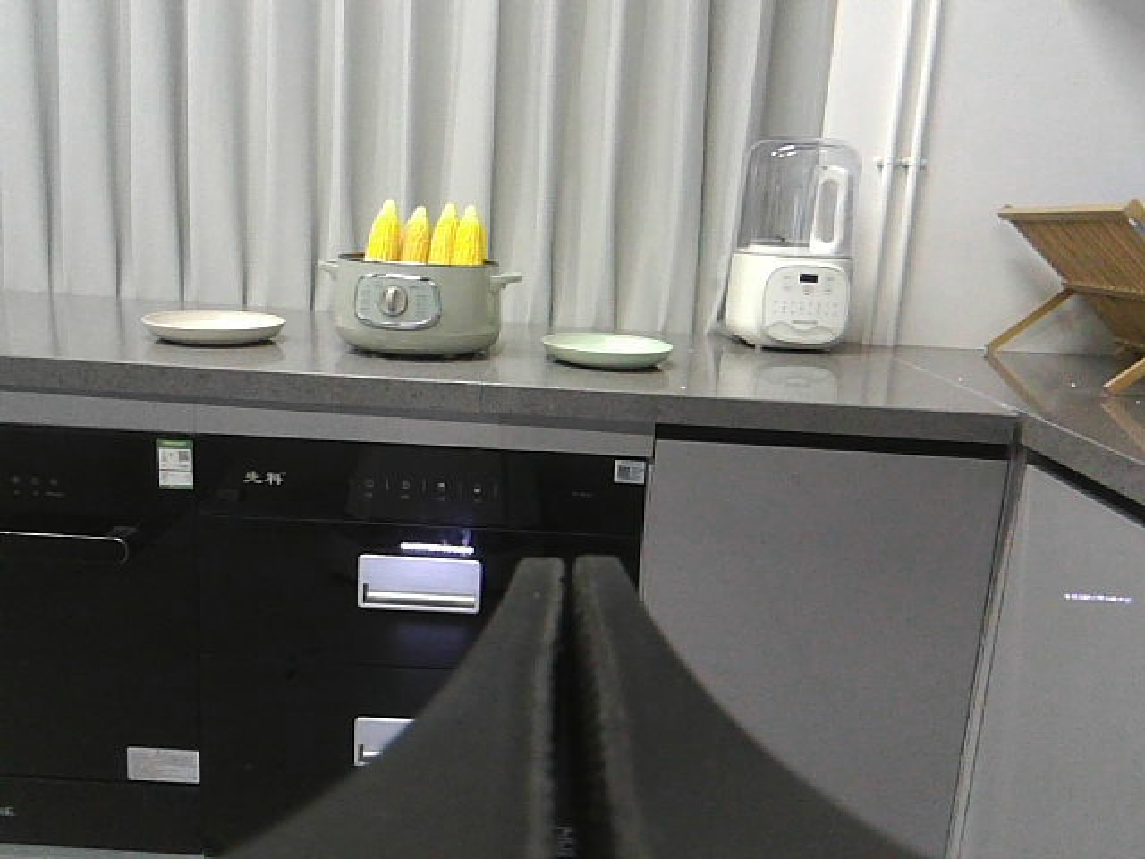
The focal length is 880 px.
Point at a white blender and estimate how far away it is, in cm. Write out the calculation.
Pixel: (789, 278)
Endpoints: (783, 348), (802, 137)
Size in pixels = sqrt((802 - 783)**2 + (348 - 137)**2) = 212 px
Real size ~ 36.3 cm
Depth = focal length * real size / size in pixels = 880 * 36.3 / 212 = 150.7 cm
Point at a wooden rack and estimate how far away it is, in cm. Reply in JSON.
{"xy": [1092, 242], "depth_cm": 143.5}
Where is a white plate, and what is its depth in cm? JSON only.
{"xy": [181, 326], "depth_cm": 130.9}
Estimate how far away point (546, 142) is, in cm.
164.8
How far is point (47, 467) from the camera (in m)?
1.157
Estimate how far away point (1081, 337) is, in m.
1.745
